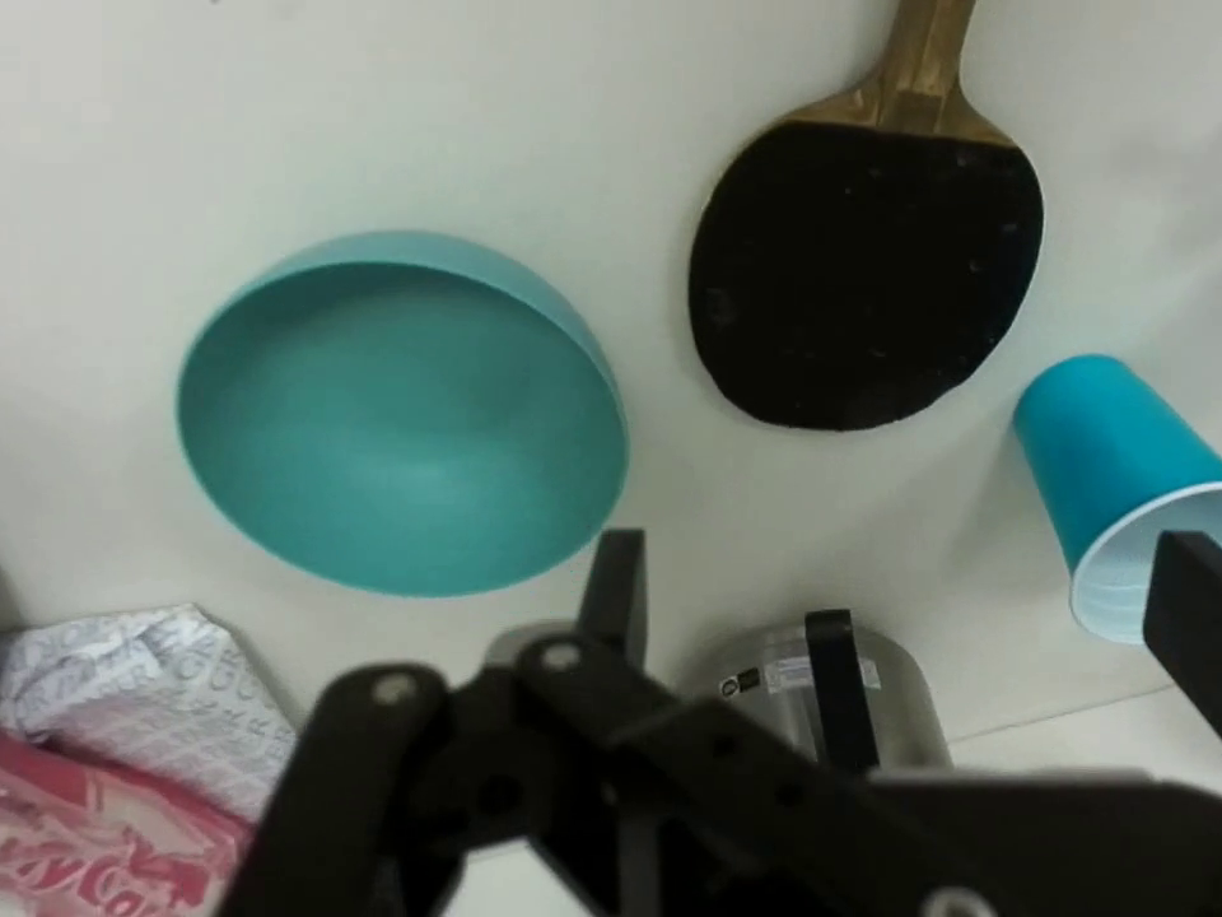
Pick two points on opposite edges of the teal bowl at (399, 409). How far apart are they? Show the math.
Real size ≈ 16.7 cm
Opposite edges: (177, 413), (621, 413)
Size in the image = 621 − 177 = 444 px
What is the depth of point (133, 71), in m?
0.334
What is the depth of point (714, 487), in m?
0.486
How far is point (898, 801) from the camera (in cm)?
9.2
